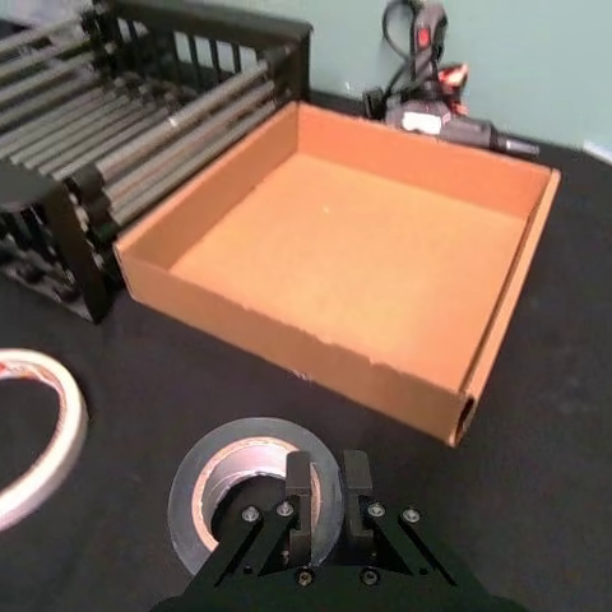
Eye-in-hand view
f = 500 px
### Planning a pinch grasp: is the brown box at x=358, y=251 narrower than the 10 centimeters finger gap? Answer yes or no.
no

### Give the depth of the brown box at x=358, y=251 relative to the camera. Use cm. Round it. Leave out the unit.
33

